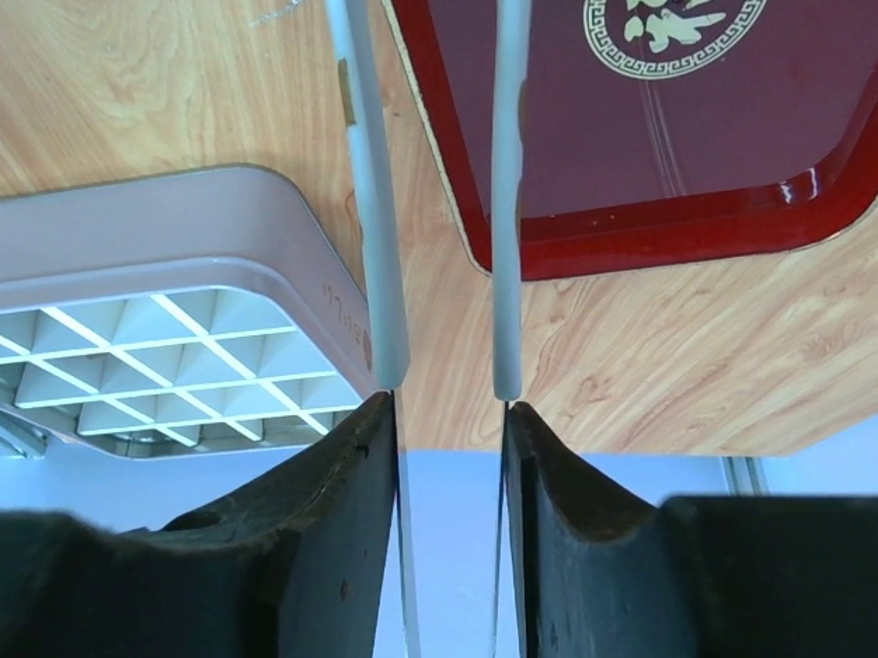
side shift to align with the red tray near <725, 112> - 9.8 centimeters right.
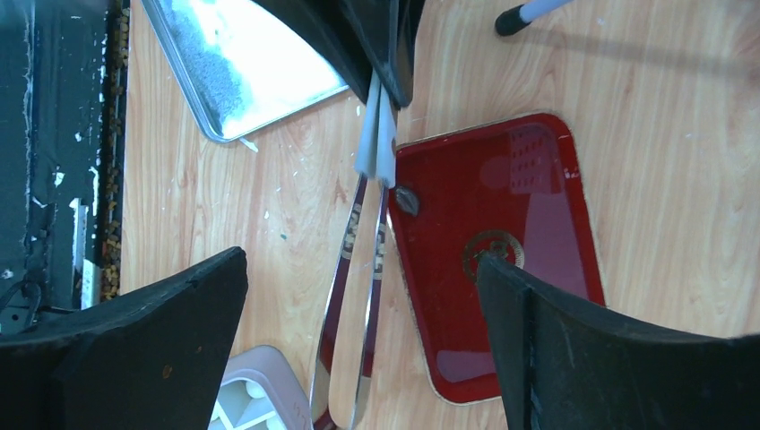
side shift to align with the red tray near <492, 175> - 10.8 centimeters right.
